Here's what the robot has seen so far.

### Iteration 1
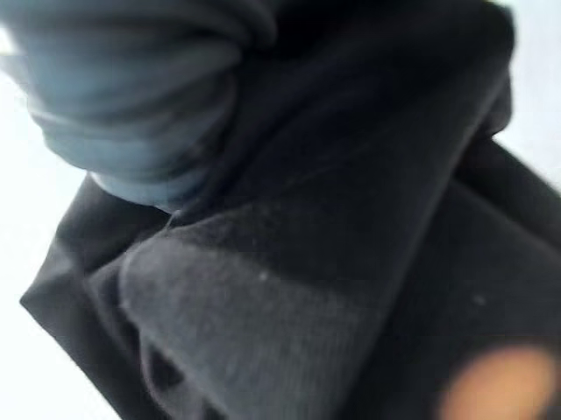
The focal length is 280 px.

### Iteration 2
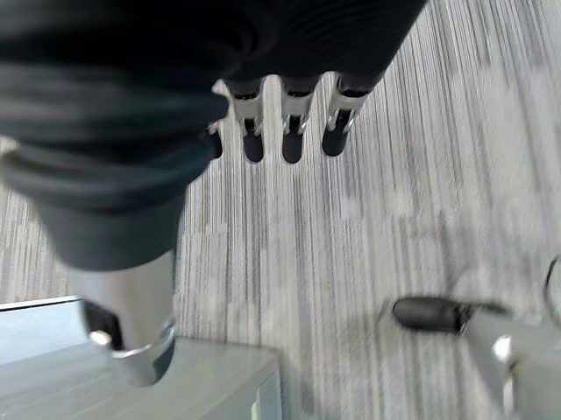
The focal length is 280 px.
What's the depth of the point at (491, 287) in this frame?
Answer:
487 mm
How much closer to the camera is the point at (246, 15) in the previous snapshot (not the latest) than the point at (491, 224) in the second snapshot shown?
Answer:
454 mm
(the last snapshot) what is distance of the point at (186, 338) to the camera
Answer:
700 mm
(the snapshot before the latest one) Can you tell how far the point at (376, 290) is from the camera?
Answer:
46 mm
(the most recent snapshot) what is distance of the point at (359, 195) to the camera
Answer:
582 mm
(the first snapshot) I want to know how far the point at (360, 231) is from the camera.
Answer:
48 mm
